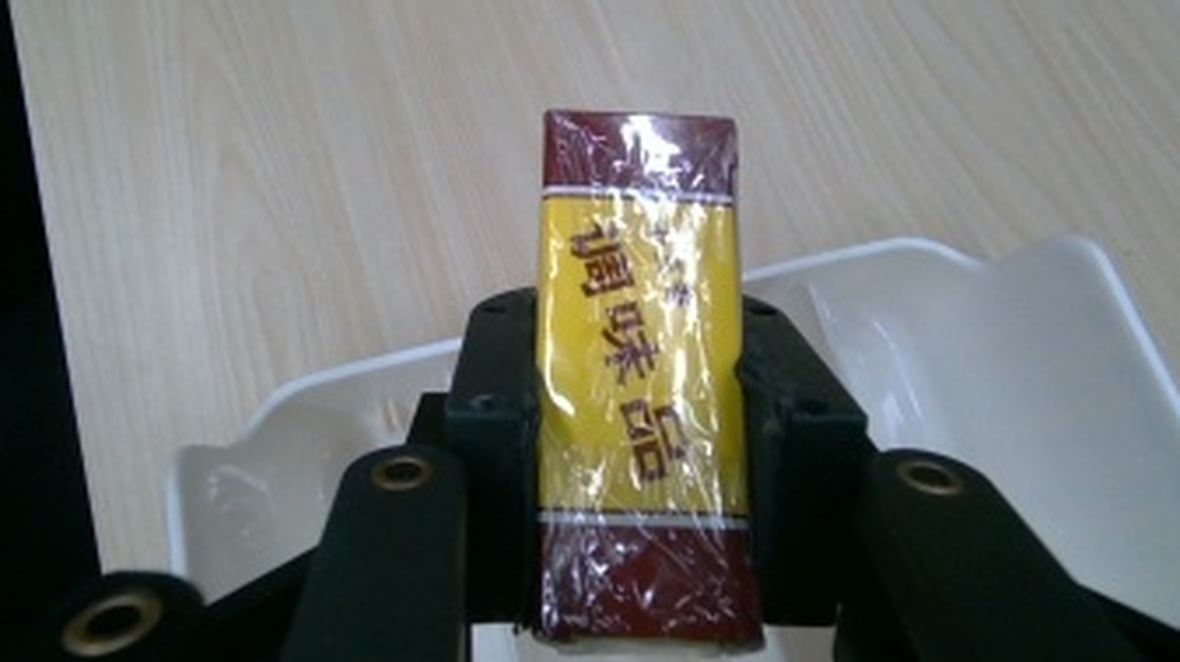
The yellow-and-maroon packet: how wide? My estimate is 0.8 inches.
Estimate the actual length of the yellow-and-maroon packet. It's about 2.4 inches long.
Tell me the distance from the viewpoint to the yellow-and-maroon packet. About 3.1 inches.
